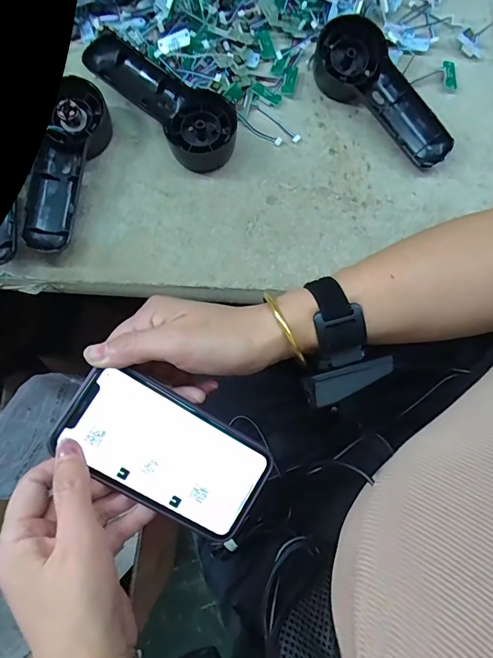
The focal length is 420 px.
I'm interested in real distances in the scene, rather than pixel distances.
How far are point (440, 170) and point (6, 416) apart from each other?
662 millimetres

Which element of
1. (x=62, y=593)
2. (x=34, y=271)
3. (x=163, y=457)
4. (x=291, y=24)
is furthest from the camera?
(x=291, y=24)

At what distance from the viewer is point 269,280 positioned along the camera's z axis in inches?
13.95

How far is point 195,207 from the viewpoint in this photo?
36.7 centimetres

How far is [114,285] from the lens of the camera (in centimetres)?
35.8

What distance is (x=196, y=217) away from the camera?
14.41 inches

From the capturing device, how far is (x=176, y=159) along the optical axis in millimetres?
374

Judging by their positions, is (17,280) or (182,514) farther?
(17,280)

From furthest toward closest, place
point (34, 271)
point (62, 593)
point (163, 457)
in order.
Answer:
point (34, 271) → point (163, 457) → point (62, 593)

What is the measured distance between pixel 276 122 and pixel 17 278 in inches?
10.58

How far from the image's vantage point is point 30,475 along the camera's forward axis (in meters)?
0.279

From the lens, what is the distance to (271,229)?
0.364 m

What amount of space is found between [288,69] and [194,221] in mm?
173

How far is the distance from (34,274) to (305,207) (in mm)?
241

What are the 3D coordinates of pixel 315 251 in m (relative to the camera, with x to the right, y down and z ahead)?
(0.059, -0.067, 0.359)

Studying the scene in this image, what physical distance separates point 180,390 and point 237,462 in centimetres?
6.9

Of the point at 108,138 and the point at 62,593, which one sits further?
the point at 108,138

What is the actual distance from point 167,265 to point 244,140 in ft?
0.446

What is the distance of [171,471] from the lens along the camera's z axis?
30.3 centimetres

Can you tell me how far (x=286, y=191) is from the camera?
373 mm

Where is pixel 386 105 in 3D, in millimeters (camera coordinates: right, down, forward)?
(125, -199, 373)

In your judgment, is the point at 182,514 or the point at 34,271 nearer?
the point at 182,514

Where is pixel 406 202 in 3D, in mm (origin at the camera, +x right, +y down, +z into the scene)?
(141, -112, 370)
